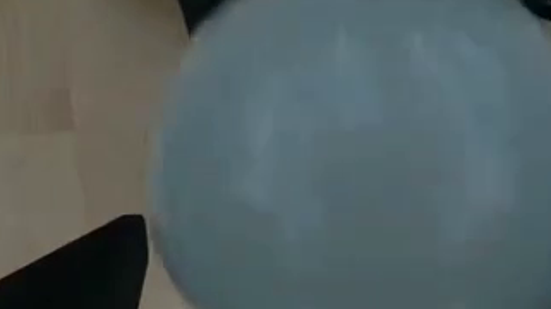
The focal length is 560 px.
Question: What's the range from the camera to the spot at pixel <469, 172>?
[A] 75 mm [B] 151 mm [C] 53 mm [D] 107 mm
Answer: [A] 75 mm

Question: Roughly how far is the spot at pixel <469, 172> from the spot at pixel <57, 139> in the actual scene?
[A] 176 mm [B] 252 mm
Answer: [A] 176 mm

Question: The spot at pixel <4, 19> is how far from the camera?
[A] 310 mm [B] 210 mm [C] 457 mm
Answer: [B] 210 mm

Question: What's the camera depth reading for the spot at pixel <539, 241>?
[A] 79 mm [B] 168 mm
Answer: [A] 79 mm

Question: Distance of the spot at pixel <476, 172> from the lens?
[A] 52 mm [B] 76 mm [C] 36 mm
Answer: [B] 76 mm

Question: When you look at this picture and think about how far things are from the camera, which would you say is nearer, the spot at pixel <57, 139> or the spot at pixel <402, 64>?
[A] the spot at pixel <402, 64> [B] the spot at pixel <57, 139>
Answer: [A] the spot at pixel <402, 64>

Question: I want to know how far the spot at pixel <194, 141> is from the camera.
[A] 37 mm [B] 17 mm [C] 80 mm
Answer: [C] 80 mm

